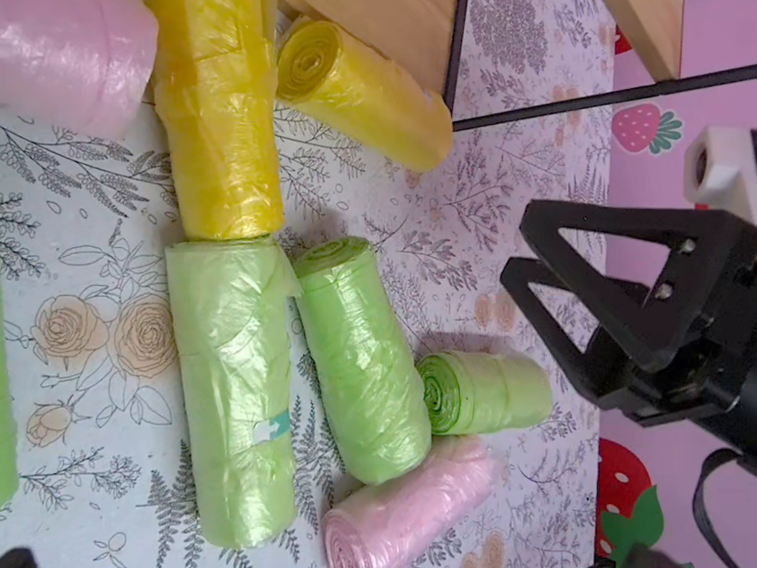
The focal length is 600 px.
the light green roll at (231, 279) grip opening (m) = 0.049
